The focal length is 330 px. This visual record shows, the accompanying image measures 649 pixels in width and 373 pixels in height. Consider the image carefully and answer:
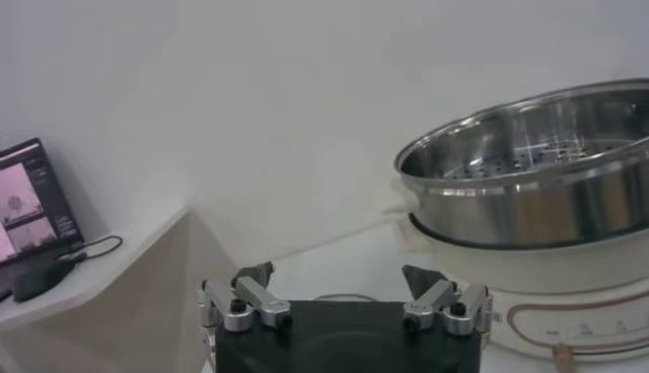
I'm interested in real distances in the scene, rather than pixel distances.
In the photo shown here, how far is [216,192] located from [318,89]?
329mm

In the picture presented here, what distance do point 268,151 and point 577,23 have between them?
663 mm

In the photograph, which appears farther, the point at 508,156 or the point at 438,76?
the point at 438,76

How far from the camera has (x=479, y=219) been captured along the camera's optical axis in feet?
1.020

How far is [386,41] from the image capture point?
67.2 cm

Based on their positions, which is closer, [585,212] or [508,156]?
[585,212]

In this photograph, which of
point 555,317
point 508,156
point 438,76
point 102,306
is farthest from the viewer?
point 102,306

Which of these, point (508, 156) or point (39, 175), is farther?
point (39, 175)

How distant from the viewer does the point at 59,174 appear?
762mm

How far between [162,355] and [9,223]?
49.6 cm

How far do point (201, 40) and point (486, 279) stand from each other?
673mm

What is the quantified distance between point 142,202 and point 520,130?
0.787 metres

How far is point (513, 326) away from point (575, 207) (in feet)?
0.506

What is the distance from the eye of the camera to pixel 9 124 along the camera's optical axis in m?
0.735

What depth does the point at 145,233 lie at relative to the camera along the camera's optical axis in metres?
0.645

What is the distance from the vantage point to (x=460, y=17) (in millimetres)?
650

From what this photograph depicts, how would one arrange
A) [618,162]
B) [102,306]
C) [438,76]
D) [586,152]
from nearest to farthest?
[618,162] < [586,152] < [438,76] < [102,306]

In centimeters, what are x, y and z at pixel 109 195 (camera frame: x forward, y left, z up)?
(77.8, 51.1, -1.7)

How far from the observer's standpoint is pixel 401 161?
446 millimetres

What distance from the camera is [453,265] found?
0.372 meters

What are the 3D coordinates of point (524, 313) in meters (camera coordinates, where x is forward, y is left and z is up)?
(0.337, -0.203, -0.128)

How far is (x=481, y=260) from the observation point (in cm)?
33.6

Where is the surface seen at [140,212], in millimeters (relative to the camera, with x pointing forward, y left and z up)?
(788, 442, -58)
